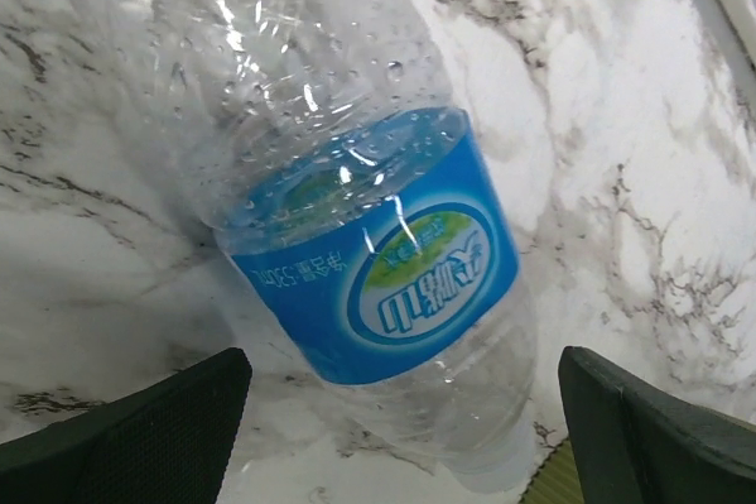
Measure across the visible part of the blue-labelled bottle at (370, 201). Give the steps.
Actual span ≈ 5.6 cm
Edges: (239, 267), (477, 148)
Apparent span = √((477 - 239)² + (267 - 148)²) = 266 px
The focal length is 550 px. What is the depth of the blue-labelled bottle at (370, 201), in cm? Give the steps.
Depth = focal length · actual span / apparent span = 550 · 5.6 / 266 = 11.6 cm
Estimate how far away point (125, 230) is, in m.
0.135
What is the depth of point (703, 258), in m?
0.299
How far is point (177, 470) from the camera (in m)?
0.107
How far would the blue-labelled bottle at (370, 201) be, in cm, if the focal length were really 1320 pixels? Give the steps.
Depth = focal length · actual span / apparent span = 1320 · 5.6 / 266 = 27.8 cm
